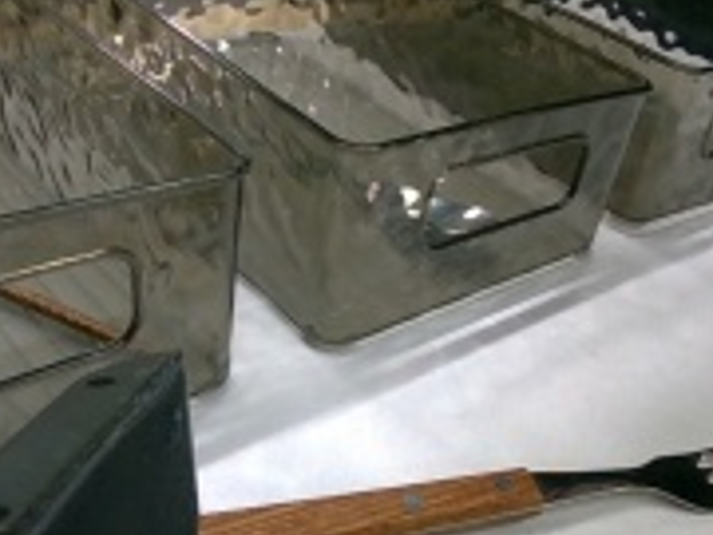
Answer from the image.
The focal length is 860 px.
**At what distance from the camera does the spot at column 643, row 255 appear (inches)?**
14.8 in.

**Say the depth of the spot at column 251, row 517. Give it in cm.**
21.8 cm.

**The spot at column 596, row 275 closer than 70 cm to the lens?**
Yes.

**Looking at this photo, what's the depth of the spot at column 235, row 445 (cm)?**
25.1 cm.

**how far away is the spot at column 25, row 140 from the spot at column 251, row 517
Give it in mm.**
199 mm.

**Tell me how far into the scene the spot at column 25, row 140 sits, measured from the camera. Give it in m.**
0.349 m.

